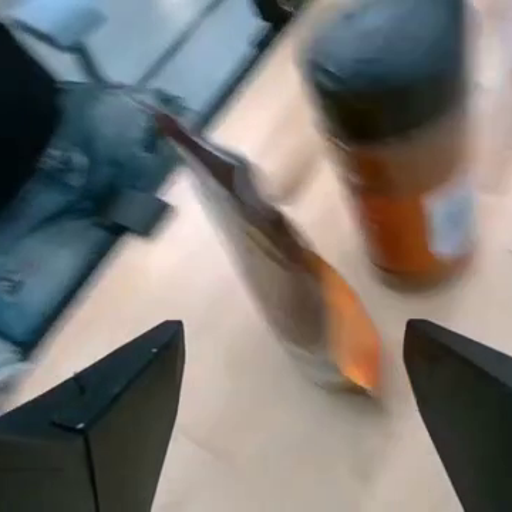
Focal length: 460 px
<question>From the jaws, how far left or right is the spice jar @ (383,70)?</question>
<answer>24 millimeters to the right</answer>
<question>From where this photo was taken, how far away is the spice jar @ (383,70)?</question>
<answer>117 millimeters</answer>
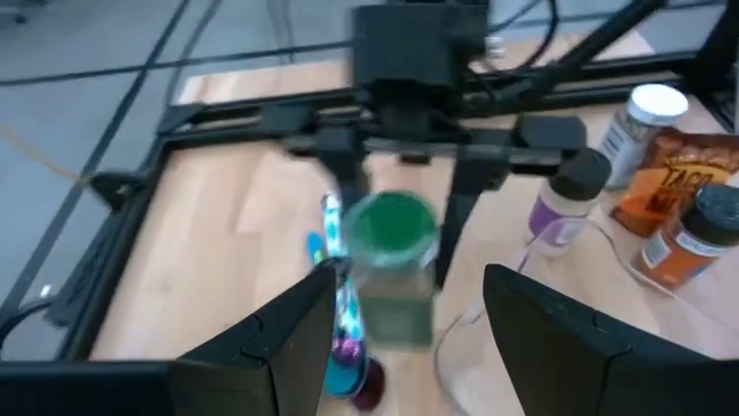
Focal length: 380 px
<question>From the jaws, how far left or right is the packet?</question>
<answer>251 millimeters to the right</answer>
<question>From where this photo was taken, how far away is the packet?</question>
<answer>306 millimeters</answer>
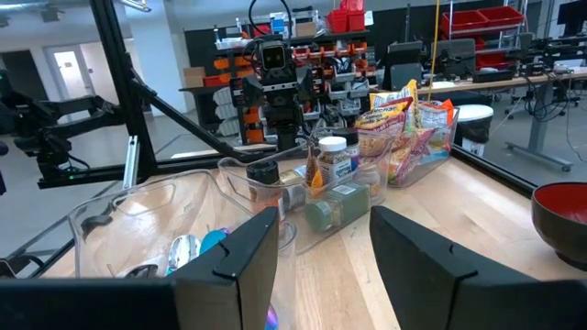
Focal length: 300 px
<question>From the jaws, how far left or right is the red bowl @ (559,198)?</question>
<answer>304 millimeters to the right</answer>
<question>From where this photo was taken, how far away is the red bowl @ (559,198)?</question>
<answer>349 millimeters</answer>
